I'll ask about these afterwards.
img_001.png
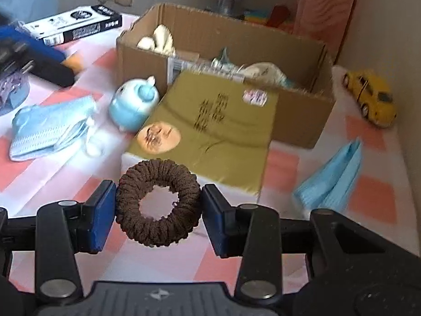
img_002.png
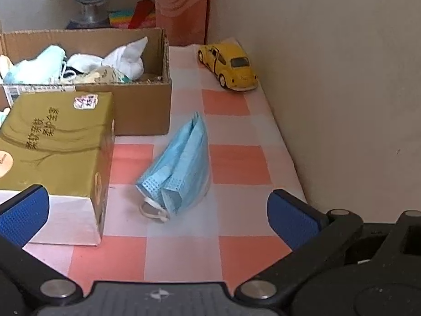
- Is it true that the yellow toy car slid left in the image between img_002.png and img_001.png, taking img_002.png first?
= no
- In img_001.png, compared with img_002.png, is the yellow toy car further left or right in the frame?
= right
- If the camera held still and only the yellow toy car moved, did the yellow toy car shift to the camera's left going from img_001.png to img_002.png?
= yes
